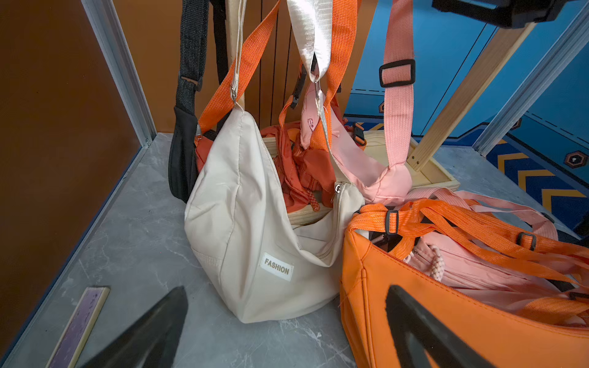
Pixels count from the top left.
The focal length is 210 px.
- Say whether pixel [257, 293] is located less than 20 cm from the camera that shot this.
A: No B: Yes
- A
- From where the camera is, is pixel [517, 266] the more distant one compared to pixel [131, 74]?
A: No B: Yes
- A
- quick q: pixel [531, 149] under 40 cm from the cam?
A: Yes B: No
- B
